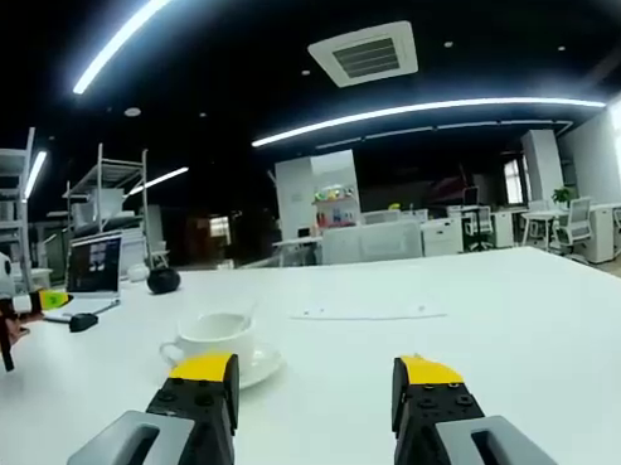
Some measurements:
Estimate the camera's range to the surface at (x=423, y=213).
Around 4838 millimeters

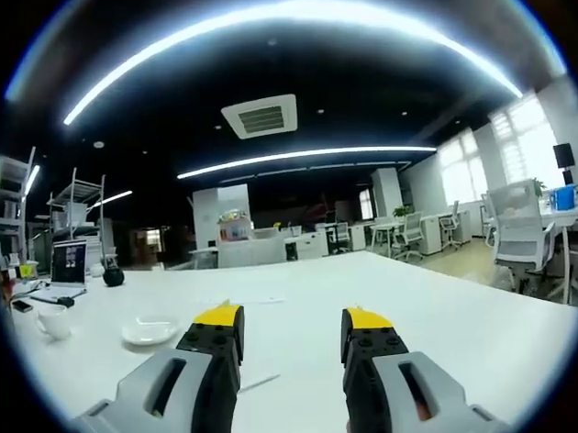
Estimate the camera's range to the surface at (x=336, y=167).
Around 5336 millimeters

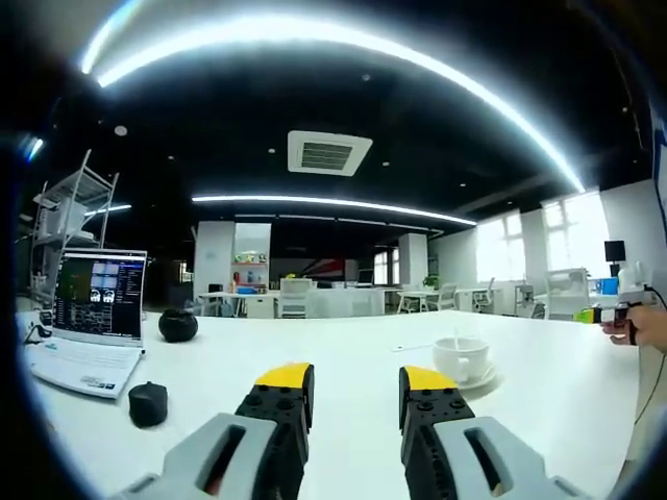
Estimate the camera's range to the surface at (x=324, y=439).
Around 196 millimeters

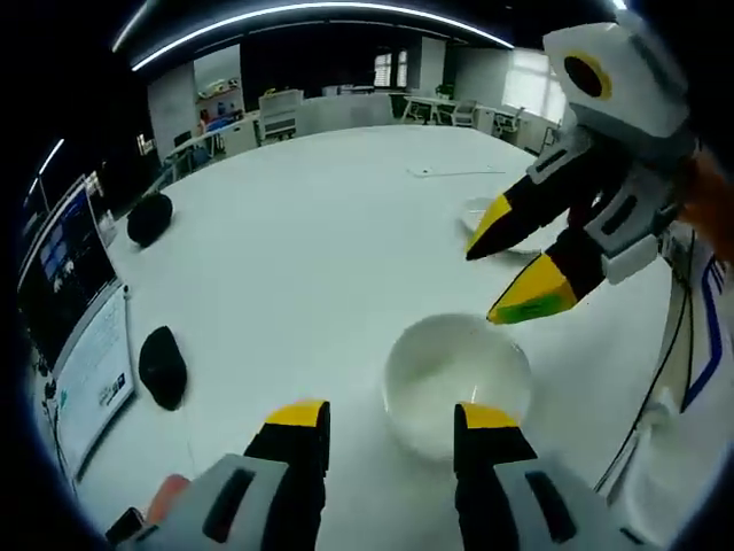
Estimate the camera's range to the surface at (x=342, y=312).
Around 248 millimeters

